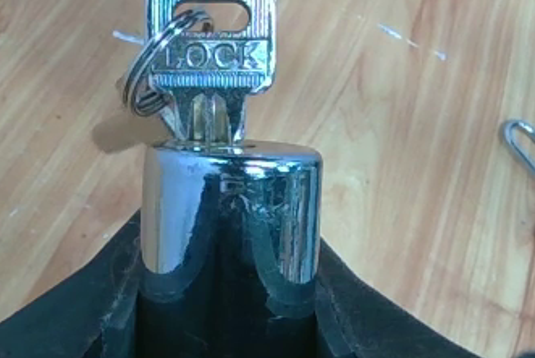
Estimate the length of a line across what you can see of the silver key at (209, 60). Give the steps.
Real size ≈ 1.7 cm
Opposite edges: (154, 60), (273, 60)
Size in the image = 273 - 154 = 119 px
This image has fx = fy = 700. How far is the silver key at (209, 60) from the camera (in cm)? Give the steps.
Distance = focal length * real size / size in the image = 700 * 1.7 / 119 = 10.0 cm
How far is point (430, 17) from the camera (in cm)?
40.8
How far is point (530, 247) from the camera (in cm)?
35.0
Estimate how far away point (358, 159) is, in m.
0.351
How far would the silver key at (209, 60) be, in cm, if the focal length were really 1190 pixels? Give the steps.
Distance = focal length * real size / size in the image = 1190 * 1.7 / 119 = 17.0 cm
